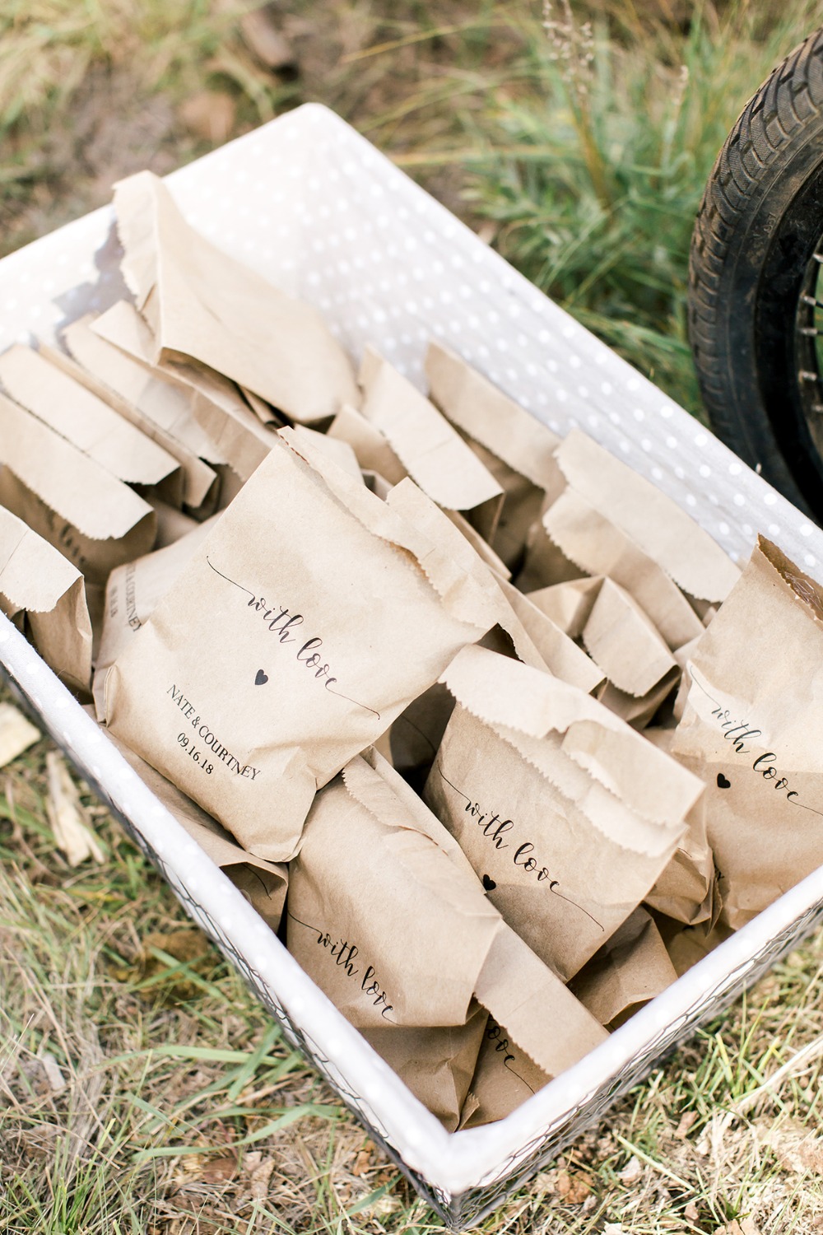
[request] Before I do anything, I need to know how wide the kraft paper bag at (290,645) is. (in cm) Reply in plain English.
[reply] Looks like 11.2 cm.
